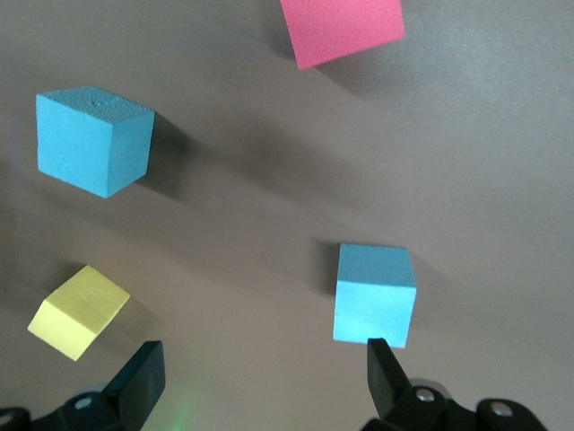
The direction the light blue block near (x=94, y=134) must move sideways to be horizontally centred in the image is right.
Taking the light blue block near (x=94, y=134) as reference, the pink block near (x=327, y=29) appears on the right side in the photo.
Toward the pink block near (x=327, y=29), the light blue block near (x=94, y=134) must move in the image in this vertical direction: up.
